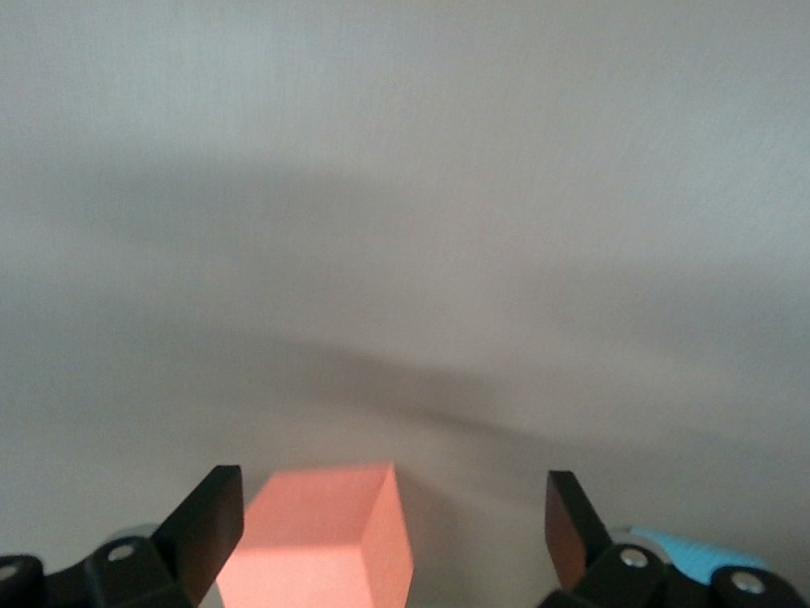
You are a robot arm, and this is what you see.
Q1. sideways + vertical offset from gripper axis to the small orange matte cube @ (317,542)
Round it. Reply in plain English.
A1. You'd go 3 centimeters left and 3 centimeters down.

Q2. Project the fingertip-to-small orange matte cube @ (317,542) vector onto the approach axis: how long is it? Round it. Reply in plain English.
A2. 3 centimeters from the fingertips.

